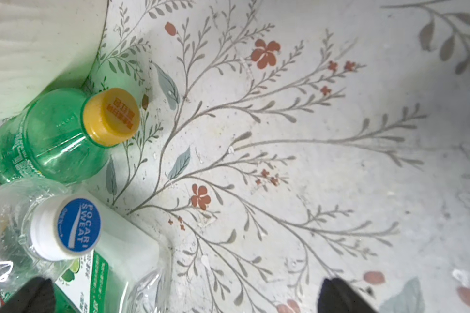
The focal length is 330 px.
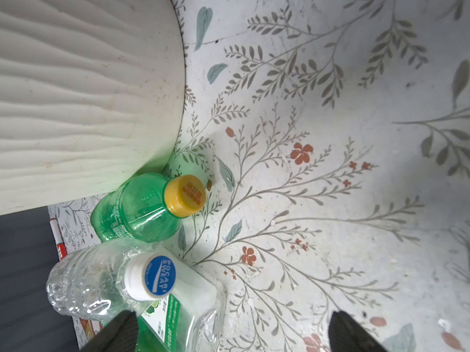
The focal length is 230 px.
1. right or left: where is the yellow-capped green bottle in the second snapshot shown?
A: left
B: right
A
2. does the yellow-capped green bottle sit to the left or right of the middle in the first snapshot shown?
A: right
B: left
B
